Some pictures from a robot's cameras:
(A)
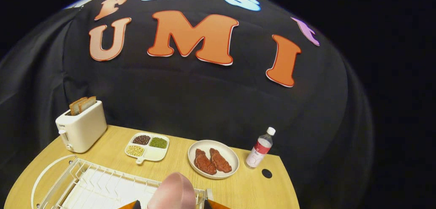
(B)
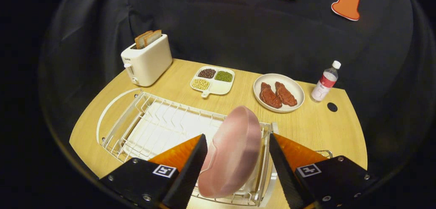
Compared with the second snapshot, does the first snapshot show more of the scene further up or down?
up
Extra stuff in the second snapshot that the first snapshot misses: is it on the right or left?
left
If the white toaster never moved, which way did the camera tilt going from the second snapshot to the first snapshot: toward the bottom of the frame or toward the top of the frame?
toward the top of the frame
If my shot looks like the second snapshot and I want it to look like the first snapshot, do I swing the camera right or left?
right
